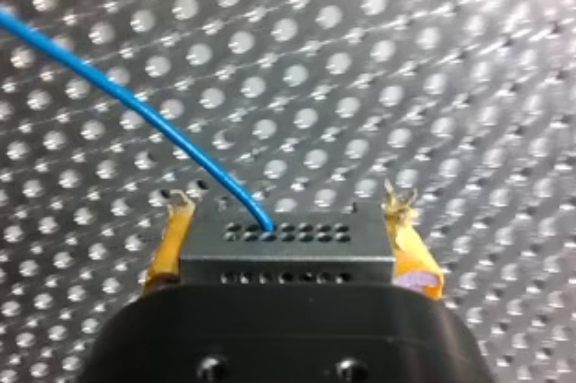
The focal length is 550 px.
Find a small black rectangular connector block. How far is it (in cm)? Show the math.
Location: (326, 247)
Edges: (184, 243), (389, 243)
Span in the image = 389 - 184 = 205 px
True span ≈ 4.1 cm
Distance from the camera = focal length × true span / span in the image = 550 × 4.1 / 205 = 11.0 cm
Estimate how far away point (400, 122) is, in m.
0.264
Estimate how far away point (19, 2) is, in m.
0.253
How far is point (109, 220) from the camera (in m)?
0.282
